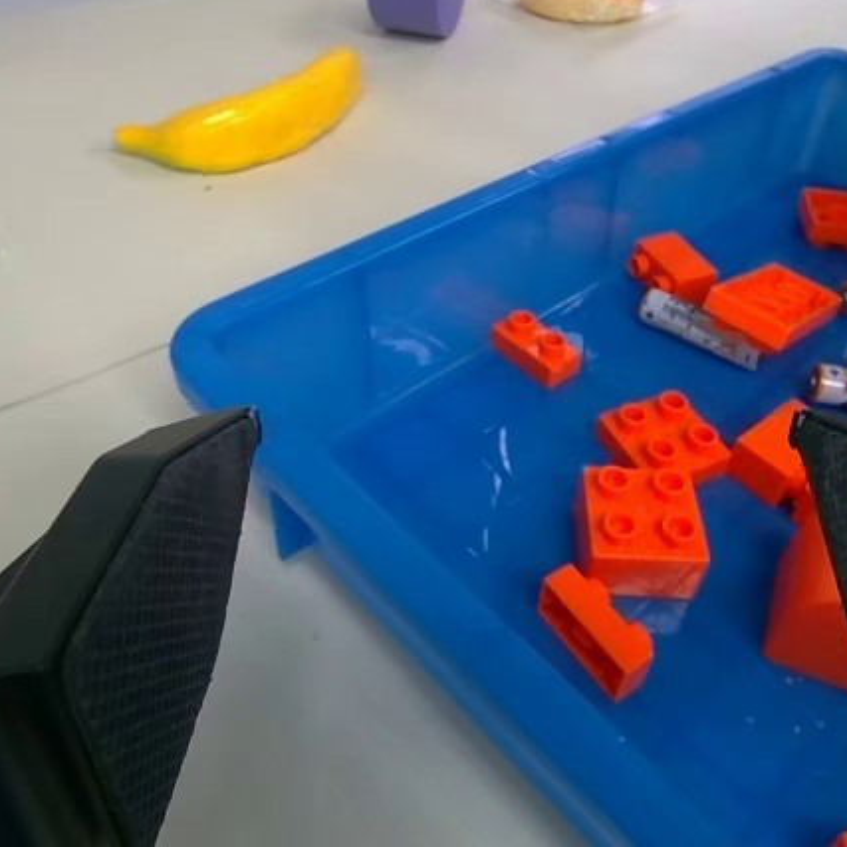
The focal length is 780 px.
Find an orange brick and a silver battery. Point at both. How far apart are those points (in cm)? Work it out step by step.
Orange brick: pixel (611, 647), depth ≈ 18.4 cm
Silver battery: pixel (665, 312), depth ≈ 28.9 cm
Offset in the image plane ≈ 9.7 cm
Depth offset = 28.9 − 18.4 = 10.5 cm
Distance = √(offset in the image plane² + depth offset²) = √(9.7² + 10.5²) = 14.3 cm
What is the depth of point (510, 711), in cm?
13.3
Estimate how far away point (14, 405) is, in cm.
26.0
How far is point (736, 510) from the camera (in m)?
0.23
